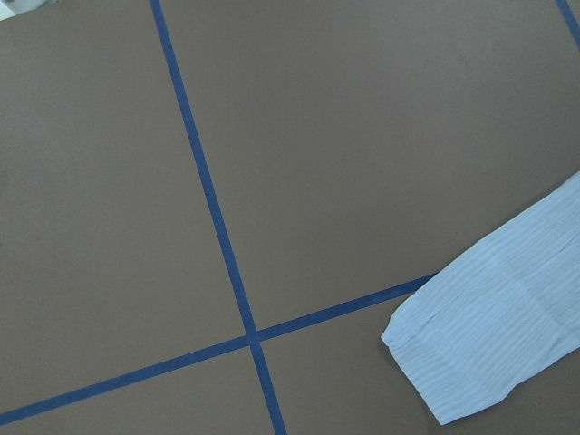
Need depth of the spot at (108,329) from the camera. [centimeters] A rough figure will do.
39 cm
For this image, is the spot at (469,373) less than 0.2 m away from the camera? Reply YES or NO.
NO
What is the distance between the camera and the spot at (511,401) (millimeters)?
368 mm
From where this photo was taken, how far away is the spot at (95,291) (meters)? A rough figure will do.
0.40 m
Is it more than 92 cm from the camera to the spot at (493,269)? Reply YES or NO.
NO
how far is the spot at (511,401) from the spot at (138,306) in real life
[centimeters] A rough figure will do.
35 cm
